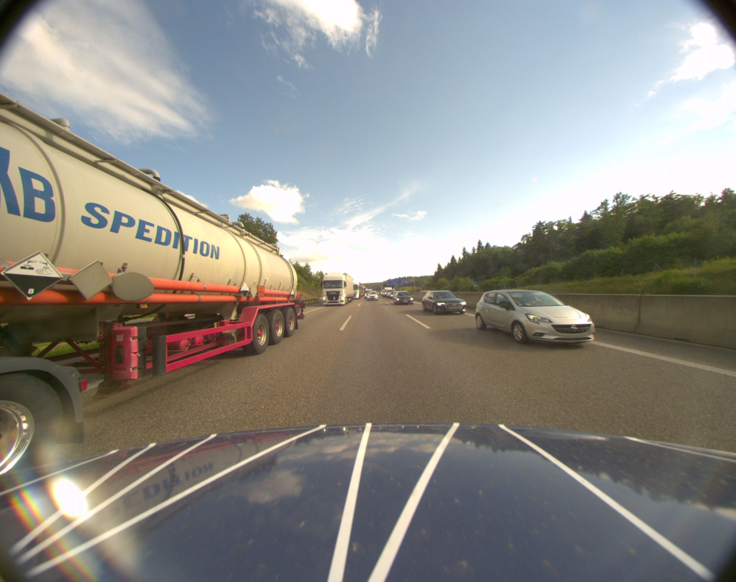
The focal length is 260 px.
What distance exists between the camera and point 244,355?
7.08 metres

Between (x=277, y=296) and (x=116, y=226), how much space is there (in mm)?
5057

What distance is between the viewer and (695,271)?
24902mm

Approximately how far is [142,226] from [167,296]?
1.01 meters

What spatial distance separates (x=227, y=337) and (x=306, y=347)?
10.7 feet

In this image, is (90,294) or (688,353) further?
(688,353)

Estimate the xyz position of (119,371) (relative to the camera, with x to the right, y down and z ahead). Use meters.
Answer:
(-3.11, 0.96, 3.21)

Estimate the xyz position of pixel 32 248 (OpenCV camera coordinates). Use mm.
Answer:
(-3074, -413, 2358)

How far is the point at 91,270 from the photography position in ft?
9.48

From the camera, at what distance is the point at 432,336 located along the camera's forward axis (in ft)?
29.5

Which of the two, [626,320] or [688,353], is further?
[626,320]

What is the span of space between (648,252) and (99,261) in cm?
5260

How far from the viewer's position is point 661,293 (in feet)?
83.2

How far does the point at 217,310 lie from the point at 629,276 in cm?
4401

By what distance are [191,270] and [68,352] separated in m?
1.81

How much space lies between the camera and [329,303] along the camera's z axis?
96.1ft

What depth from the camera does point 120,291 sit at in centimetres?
294

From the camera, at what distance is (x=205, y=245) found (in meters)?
4.95

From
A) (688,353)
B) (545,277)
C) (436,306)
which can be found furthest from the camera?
(545,277)

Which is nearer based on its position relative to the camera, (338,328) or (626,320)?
(626,320)

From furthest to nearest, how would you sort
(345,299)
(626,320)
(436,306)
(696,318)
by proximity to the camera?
(345,299) > (436,306) > (626,320) > (696,318)

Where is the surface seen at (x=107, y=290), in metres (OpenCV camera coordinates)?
(-2.93, -0.04, 2.89)

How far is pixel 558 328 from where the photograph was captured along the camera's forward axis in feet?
20.7
